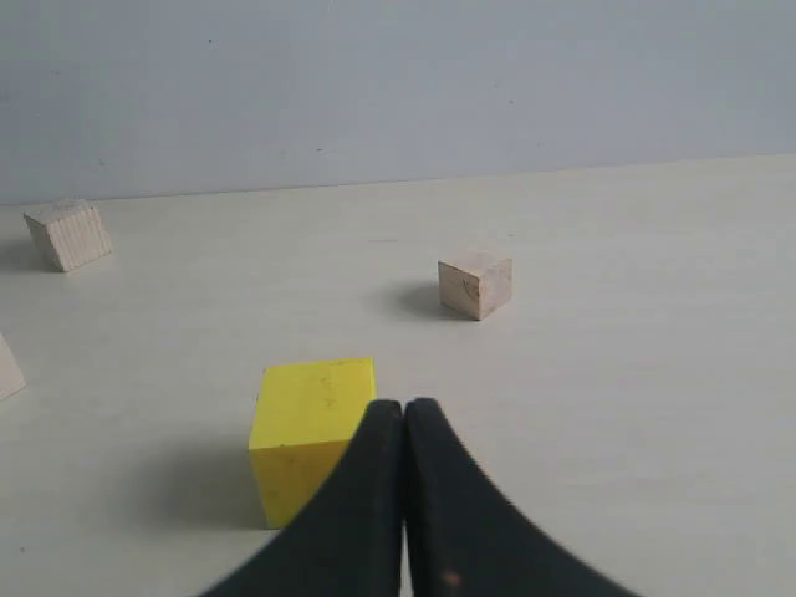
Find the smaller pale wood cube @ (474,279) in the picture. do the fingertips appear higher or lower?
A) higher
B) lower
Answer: B
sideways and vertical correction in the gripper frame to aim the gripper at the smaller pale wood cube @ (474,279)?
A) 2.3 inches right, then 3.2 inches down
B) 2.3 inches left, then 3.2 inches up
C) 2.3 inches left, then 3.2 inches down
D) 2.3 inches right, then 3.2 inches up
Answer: A
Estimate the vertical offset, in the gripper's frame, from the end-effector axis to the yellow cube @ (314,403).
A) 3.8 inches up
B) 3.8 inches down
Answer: B
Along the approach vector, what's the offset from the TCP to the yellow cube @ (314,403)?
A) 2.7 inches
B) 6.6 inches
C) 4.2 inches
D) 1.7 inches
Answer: B
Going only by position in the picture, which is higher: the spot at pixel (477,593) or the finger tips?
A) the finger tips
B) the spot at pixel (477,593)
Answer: A
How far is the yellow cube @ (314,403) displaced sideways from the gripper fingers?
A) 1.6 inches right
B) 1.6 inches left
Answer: B
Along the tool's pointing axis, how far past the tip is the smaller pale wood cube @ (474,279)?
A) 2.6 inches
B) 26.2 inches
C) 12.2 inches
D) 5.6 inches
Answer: C
